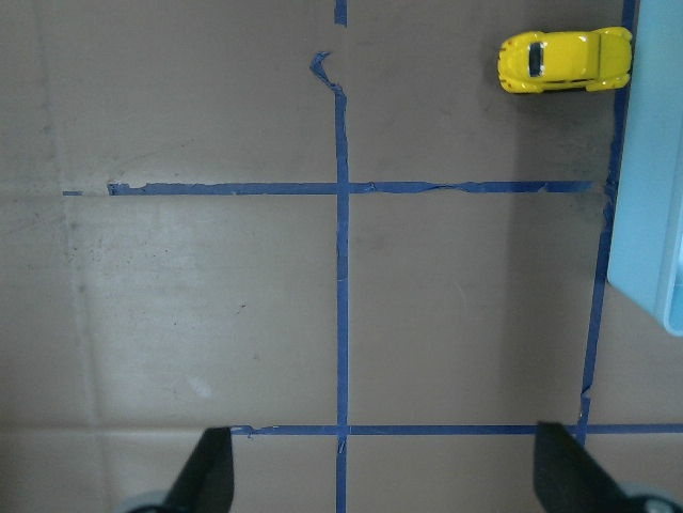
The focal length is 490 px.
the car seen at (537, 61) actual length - 106 mm
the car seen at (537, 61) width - 43 mm
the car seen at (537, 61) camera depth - 384 mm
